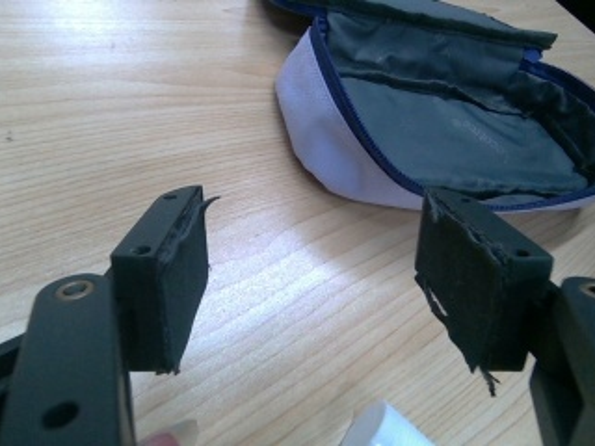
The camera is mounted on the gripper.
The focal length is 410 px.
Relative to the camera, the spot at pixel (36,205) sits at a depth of 15.2 cm.
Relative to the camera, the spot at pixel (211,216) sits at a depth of 17.6 cm.
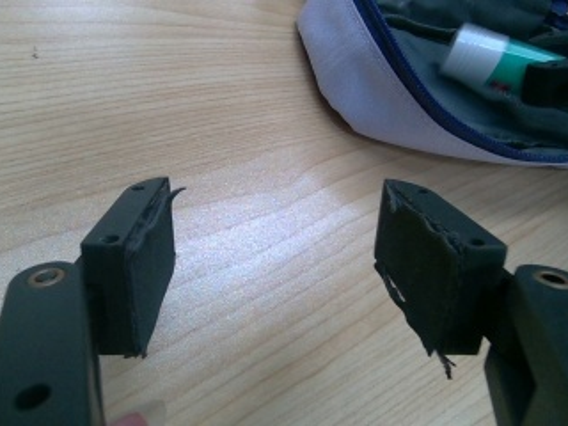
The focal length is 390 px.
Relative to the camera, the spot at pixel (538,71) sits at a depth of 20.9 cm.
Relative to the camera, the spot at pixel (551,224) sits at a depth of 22.0 cm.
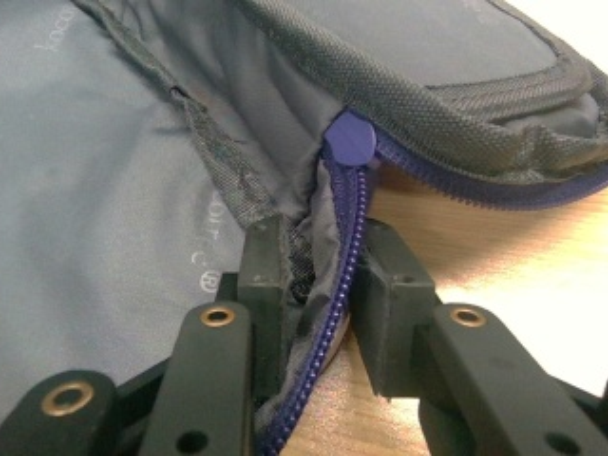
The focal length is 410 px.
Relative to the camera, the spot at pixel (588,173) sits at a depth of 8.8 cm.
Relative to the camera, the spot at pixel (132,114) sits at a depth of 13.0 cm.
